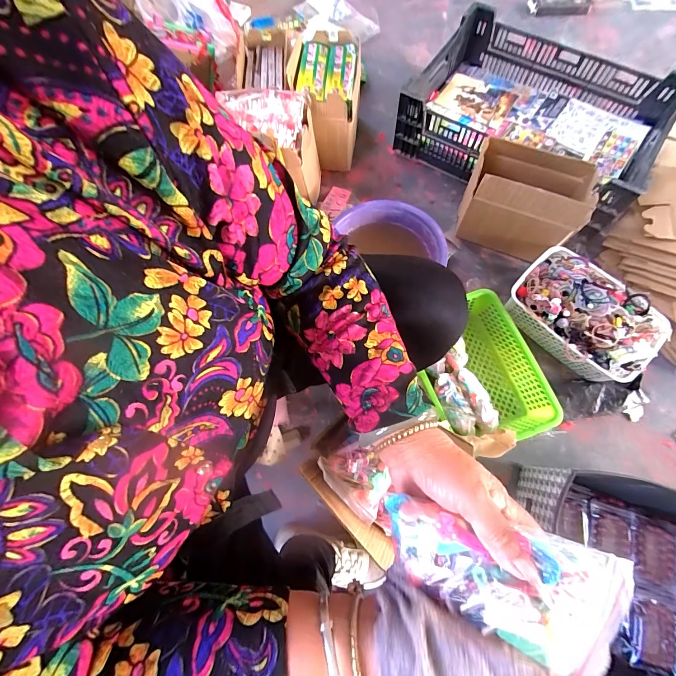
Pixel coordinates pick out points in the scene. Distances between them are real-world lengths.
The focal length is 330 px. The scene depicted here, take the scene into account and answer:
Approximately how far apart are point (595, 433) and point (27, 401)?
948mm

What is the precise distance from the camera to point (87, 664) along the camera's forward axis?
222 millimetres

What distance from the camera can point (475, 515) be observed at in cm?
23.1

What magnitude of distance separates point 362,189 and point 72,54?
0.97 metres

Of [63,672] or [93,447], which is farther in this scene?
[63,672]

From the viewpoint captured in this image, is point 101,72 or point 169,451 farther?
point 169,451

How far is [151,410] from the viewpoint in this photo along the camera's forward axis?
0.21 metres

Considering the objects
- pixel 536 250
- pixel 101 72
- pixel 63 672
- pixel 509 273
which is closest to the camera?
pixel 101 72

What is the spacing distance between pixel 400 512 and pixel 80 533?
203 mm

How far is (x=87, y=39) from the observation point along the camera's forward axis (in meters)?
0.13

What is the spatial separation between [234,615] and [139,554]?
3.33 inches

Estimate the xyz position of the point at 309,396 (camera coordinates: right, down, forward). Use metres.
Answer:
(-0.069, 0.140, 0.802)

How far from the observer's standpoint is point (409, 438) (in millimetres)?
272

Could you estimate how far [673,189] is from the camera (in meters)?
0.85

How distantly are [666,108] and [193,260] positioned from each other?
1.23 m

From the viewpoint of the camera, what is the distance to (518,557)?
0.22m

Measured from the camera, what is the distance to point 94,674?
22.1 cm

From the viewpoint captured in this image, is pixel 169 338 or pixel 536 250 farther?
pixel 536 250

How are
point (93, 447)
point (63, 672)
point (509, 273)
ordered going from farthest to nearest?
point (509, 273), point (63, 672), point (93, 447)

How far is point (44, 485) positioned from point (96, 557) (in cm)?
6.2

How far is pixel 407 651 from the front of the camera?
213mm

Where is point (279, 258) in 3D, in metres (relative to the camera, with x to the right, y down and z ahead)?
(-0.048, -0.064, 0.269)

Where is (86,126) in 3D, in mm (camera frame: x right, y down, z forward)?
(-102, -86, 136)
